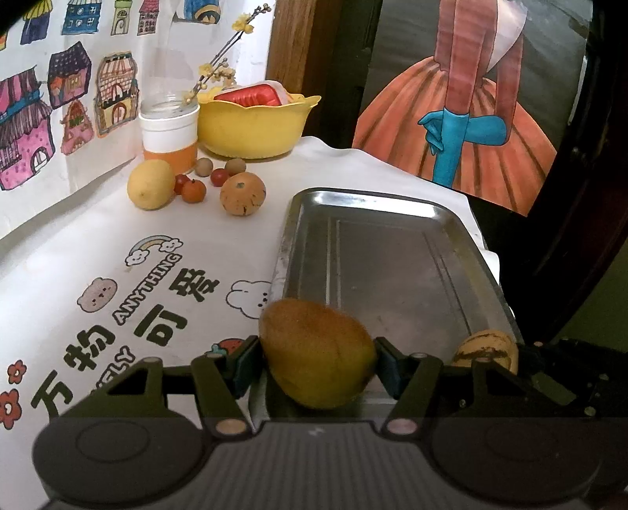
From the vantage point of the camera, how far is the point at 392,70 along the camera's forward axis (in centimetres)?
58.7

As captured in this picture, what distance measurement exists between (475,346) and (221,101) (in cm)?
37.2

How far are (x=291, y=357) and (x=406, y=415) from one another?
0.199ft

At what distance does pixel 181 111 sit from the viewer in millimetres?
293

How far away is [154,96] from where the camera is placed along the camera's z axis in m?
0.295

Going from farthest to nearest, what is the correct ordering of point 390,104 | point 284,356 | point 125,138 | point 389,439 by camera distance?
point 390,104
point 125,138
point 284,356
point 389,439

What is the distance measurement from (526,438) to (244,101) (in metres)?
0.467

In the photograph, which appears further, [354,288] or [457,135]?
[457,135]

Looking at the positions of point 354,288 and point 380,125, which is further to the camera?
point 380,125

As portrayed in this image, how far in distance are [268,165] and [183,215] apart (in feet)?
0.597

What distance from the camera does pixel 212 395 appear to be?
72 millimetres

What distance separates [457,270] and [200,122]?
1.285 ft

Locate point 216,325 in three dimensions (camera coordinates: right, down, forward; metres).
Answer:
(-0.069, 0.037, 0.190)

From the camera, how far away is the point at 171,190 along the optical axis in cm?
28.7

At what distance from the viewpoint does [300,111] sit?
1.216 feet

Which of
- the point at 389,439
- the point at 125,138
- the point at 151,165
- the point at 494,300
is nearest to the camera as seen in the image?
the point at 389,439

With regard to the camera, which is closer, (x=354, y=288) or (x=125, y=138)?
(x=354, y=288)

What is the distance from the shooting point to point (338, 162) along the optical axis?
473mm

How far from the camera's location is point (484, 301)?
9.25 inches

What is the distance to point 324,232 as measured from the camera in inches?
11.66

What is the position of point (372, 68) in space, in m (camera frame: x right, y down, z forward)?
(0.143, -0.515, 0.596)

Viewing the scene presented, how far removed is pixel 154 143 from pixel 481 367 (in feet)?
1.284

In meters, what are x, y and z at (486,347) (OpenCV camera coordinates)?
(0.102, 0.046, 0.149)
